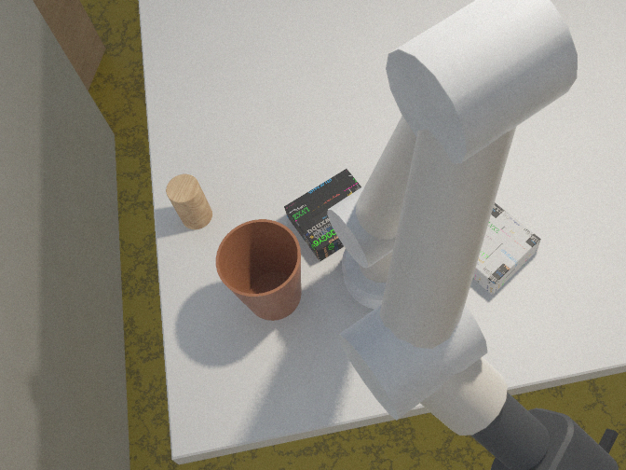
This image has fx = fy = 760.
Looking at the cylinder at (189, 201) and point (167, 117), the one further back is point (167, 117).
Given point (407, 32) and the cup at (262, 268), the farther one from the lens is point (407, 32).
The range from the camera to point (323, 190) is 88.4 centimetres.
